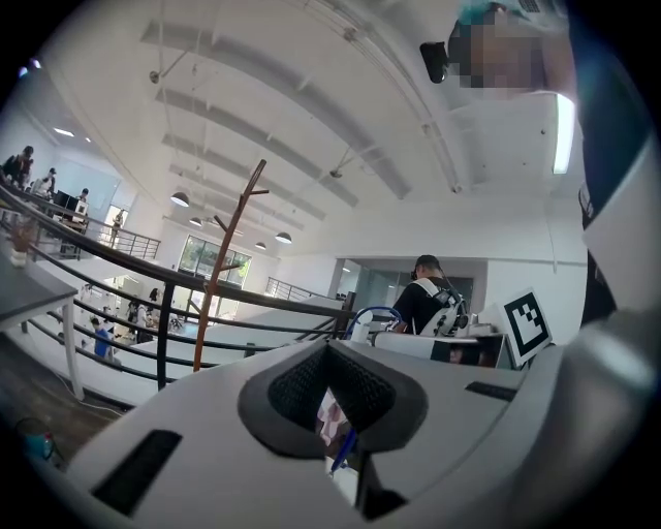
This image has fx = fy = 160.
How far away from the viewer does point (345, 189) sit?
Options: 5.8 m | 3.6 m | 9.4 m | 2.2 m
3.6 m
How far away from the viewer does point (447, 247) sit?
Options: 2.2 m | 4.6 m
2.2 m
How far away from the viewer does point (289, 221) sit?
Options: 5.6 m | 3.6 m
5.6 m
How far away from the viewer does point (237, 164) sit?
Options: 2.3 m | 3.4 m
3.4 m
How far away from the viewer does point (332, 282) sit?
Options: 6.4 m | 9.5 m | 4.3 m
4.3 m
How far away from the viewer does point (273, 272) sit?
Options: 6.6 m | 3.2 m | 0.7 m | 1.5 m
6.6 m
Can you tell how far point (239, 274) is from the camera?
Options: 6.2 m | 3.4 m
6.2 m
Distance of point (289, 221) relative to point (447, 247)?
Options: 10.3 m | 5.0 m
5.0 m
